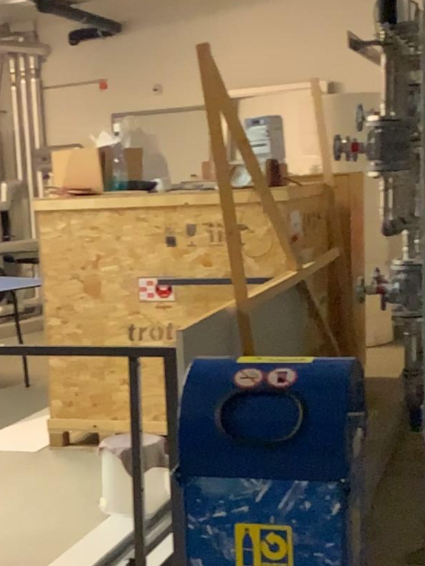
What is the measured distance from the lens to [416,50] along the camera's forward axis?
398cm

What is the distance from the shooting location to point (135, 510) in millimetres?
4258

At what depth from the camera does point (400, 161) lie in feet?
13.5

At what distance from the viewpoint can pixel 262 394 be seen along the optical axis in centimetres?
245

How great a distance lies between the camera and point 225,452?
96.7 inches

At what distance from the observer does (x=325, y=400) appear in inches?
95.5
